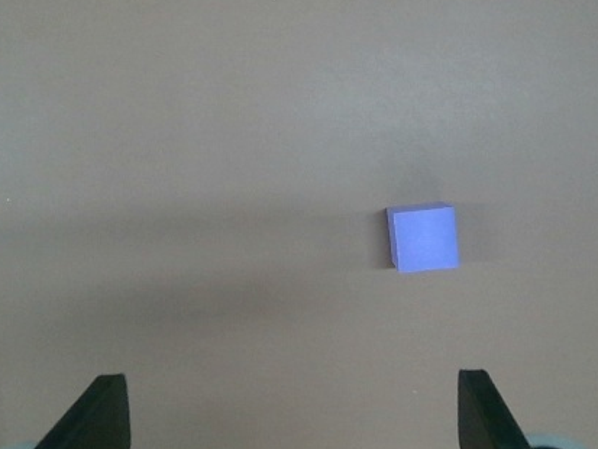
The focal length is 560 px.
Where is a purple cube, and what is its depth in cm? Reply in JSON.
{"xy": [422, 229], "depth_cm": 54.6}
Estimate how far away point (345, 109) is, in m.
0.599
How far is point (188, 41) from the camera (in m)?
0.593
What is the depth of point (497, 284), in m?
0.610
